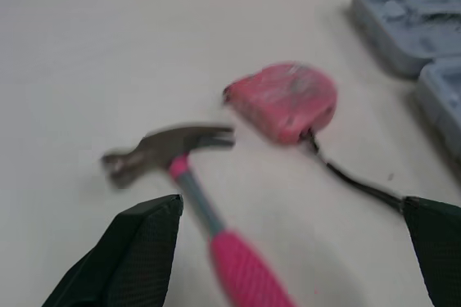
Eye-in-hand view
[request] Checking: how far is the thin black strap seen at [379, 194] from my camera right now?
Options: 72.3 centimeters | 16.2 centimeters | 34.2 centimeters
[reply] 16.2 centimeters
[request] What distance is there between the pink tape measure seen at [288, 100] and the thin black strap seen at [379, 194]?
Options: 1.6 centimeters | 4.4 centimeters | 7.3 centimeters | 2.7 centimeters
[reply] 7.3 centimeters
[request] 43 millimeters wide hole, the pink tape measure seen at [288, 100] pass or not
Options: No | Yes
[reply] No
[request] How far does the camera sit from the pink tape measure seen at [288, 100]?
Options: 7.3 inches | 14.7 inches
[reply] 7.3 inches
